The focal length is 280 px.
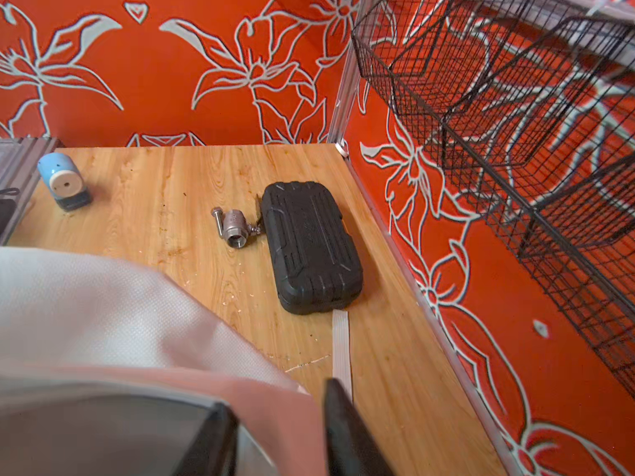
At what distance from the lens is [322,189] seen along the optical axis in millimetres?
571

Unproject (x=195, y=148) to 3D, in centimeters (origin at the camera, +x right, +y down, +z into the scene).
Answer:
(-31.6, -21.4, 68.5)

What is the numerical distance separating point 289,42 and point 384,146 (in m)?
0.316

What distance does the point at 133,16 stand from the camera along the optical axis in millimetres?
515

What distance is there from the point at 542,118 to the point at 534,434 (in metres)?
0.369

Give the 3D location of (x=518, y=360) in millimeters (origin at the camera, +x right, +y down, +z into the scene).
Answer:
(264, 152, 413)

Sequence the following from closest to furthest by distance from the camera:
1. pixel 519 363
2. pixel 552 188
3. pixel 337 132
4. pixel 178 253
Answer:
pixel 552 188
pixel 519 363
pixel 178 253
pixel 337 132

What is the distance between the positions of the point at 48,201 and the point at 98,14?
1.169ft

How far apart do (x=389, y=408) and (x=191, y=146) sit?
676 millimetres

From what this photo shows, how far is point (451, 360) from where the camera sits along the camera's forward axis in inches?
19.49

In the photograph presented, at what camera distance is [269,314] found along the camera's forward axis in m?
0.455

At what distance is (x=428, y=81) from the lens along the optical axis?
503 millimetres

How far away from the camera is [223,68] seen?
25.06 inches

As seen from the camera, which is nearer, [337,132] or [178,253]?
[178,253]

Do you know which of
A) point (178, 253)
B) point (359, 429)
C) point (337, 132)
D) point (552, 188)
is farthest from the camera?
point (337, 132)

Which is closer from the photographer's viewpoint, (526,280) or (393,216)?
(526,280)

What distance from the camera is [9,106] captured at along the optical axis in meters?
0.538

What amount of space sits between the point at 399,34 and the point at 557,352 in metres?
0.552

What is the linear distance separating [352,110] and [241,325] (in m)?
0.603

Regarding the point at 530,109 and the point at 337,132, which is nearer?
the point at 530,109

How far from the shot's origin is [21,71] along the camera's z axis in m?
0.507

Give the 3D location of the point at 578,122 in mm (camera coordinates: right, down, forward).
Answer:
(268, -112, 329)

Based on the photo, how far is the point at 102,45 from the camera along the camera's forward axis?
0.527 meters
